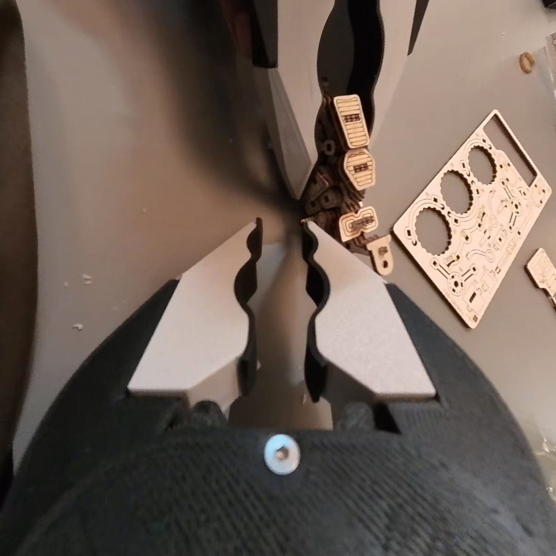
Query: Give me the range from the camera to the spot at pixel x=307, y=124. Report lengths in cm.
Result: 11.9 cm
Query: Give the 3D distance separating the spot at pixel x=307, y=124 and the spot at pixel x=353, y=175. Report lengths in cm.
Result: 3.0 cm
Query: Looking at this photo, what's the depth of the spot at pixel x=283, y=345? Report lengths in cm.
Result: 15.7 cm
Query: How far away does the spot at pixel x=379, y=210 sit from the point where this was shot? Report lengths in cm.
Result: 18.6 cm
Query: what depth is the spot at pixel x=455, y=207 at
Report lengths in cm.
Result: 21.1 cm
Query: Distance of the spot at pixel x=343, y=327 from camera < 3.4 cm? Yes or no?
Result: no
